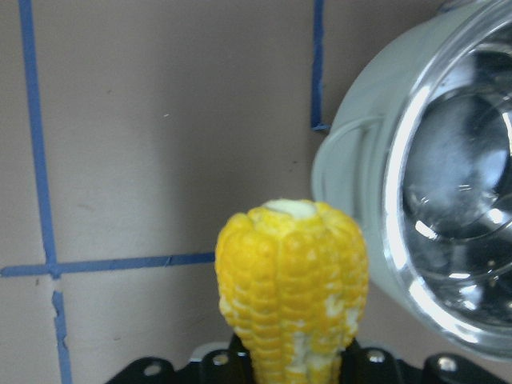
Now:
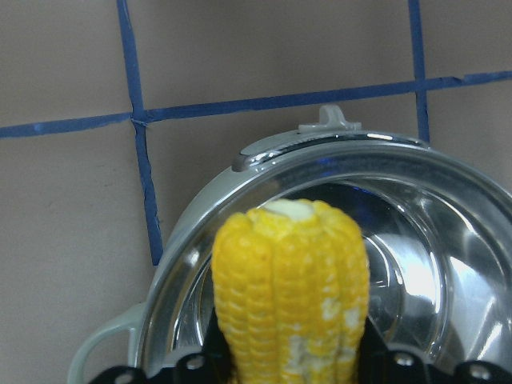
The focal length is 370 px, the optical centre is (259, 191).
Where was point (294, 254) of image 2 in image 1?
moved
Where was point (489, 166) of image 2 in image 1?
out of view
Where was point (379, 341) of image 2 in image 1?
on the gripper
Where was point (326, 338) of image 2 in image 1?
moved
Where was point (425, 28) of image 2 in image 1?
out of view
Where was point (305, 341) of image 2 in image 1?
moved
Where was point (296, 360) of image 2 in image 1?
moved
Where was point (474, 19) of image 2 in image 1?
out of view
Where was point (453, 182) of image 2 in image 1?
out of view
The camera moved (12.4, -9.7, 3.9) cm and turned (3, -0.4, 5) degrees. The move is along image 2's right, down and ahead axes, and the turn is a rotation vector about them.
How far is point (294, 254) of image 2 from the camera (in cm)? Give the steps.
Same point in image 1: it moved, so can't triangulate
Depth by eye ≈ 12.1 cm
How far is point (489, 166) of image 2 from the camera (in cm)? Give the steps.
Same point in image 1: out of view, so can't triangulate
Depth by eye ≈ 33.4 cm
